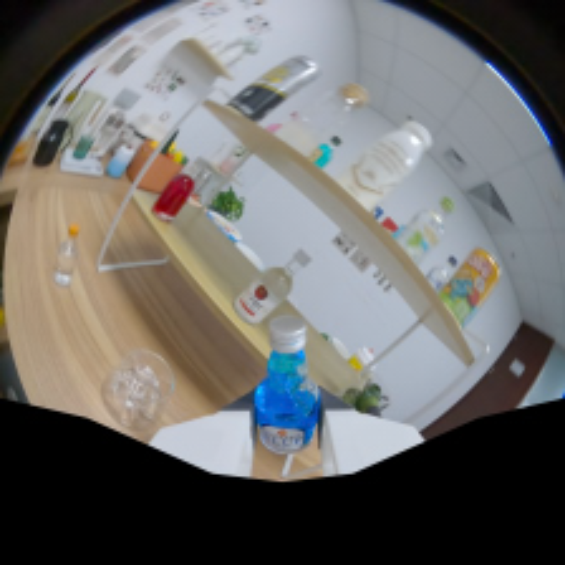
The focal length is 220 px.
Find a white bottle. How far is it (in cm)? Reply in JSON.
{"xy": [273, 286], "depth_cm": 22.7}
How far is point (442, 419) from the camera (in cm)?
181.9
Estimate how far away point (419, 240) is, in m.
0.184
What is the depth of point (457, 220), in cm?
163.2
